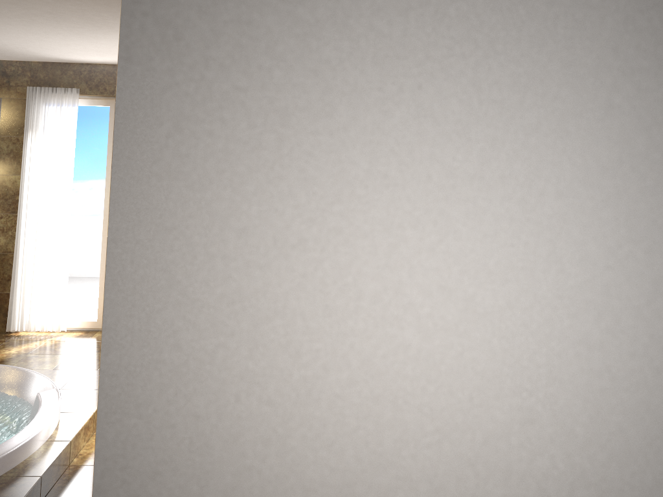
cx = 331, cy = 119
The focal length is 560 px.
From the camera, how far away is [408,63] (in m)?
1.56

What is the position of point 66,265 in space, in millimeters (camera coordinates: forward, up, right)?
(5145, -1335, -2438)

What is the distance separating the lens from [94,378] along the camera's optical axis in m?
3.80

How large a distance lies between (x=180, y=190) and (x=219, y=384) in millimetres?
518

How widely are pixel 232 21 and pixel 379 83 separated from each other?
441 millimetres

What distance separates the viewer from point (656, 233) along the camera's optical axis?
1.56m

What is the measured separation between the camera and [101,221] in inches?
303

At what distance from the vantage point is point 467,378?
1.50m

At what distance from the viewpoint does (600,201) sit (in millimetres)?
1555

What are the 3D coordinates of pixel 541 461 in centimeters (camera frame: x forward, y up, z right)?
(150, -91, 56)

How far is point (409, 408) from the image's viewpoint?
4.88 feet

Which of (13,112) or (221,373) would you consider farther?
(13,112)

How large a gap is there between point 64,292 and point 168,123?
4424mm

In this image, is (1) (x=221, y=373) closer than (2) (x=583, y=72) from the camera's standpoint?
Yes

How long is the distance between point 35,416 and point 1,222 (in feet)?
8.59

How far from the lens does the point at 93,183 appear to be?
18935mm

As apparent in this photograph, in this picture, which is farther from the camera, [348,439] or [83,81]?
[83,81]

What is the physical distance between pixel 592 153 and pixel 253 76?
38.1 inches

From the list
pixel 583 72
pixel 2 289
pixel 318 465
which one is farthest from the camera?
pixel 2 289

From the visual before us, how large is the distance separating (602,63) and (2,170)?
5.28m

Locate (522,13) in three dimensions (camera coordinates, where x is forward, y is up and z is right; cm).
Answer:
(158, 30, 54)

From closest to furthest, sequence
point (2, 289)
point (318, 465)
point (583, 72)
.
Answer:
point (318, 465) < point (583, 72) < point (2, 289)

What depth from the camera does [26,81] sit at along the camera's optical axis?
207 inches
